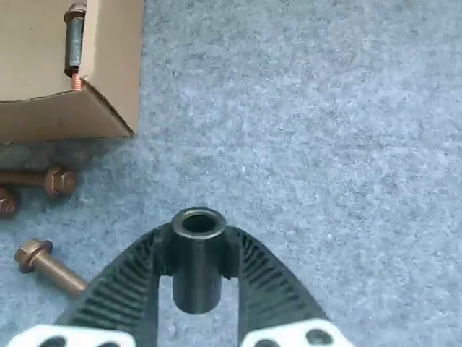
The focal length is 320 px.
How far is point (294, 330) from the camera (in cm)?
7.7
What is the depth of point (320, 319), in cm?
8.1
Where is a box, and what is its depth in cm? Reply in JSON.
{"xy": [40, 106], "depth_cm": 16.3}
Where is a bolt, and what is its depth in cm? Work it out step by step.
Position in the image: (32, 256)
Endpoints: (18, 248), (81, 278)
Span in pixels = √((81 - 18)² + (278 - 248)²) = 70 px
Real span ≈ 3.7 cm
Depth = focal length · real span / span in pixels = 320 · 3.7 / 70 = 16.9 cm
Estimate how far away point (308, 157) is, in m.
0.196
